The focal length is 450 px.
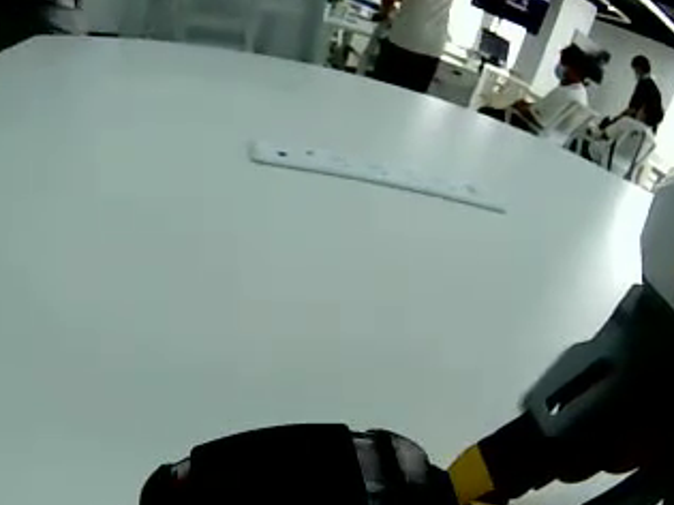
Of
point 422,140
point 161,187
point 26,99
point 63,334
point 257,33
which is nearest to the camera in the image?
point 63,334

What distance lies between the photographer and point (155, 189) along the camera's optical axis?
0.320 metres

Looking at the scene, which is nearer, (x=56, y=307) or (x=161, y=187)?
(x=56, y=307)

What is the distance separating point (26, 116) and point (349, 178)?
340 millimetres

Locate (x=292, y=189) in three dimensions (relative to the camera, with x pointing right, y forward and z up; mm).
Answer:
(-38, 385, 54)

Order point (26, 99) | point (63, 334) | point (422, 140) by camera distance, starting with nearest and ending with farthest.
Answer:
point (63, 334), point (26, 99), point (422, 140)

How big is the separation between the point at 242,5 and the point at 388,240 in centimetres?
81.7

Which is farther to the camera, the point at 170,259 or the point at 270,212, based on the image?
the point at 270,212

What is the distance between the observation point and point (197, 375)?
0.197 meters

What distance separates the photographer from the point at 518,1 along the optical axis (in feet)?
11.720

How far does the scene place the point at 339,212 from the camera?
14.70 inches

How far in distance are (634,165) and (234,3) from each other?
3.370 metres

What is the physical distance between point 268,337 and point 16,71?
0.565m

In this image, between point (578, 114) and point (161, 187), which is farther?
point (578, 114)

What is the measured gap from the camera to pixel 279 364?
0.218 metres

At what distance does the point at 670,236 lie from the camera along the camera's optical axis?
0.098 metres

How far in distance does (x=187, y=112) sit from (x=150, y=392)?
0.380 m

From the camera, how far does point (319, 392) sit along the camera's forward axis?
0.692 feet

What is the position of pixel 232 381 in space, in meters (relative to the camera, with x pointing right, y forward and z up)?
(-0.048, 0.200, -0.059)

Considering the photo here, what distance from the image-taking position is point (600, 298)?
41.2cm

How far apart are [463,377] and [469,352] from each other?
0.085 ft

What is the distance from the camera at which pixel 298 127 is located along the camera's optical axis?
0.532 meters

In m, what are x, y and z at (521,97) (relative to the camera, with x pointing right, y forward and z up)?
(1.670, 3.742, 1.431)
